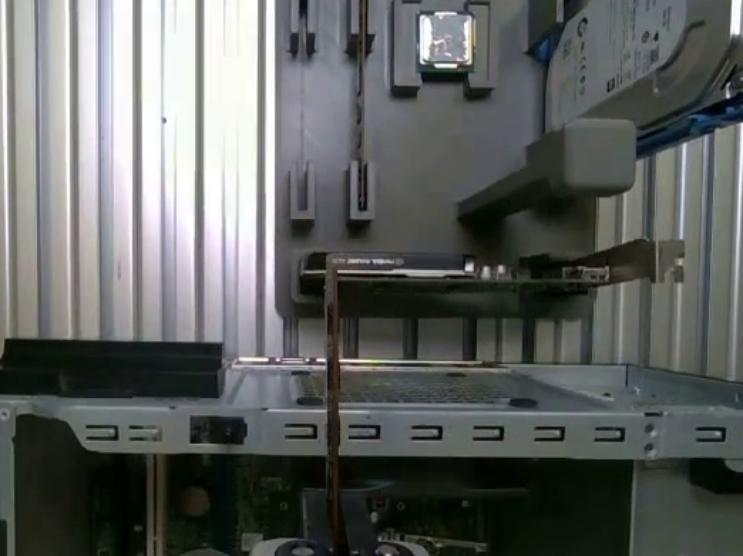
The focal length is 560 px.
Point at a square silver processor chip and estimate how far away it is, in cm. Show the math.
Position in the image: (444, 31)
Endpoints: (419, 41), (473, 41)
Size in pixels = 473 - 419 = 54 px
Real size: about 3.3 cm
Distance = focal length * real size / size in pixels = 560 * 3.3 / 54 = 34.2 cm
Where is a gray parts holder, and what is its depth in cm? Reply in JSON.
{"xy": [581, 159], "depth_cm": 22.1}
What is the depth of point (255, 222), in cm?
35.9
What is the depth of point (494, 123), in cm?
35.3
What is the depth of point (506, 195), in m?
0.284
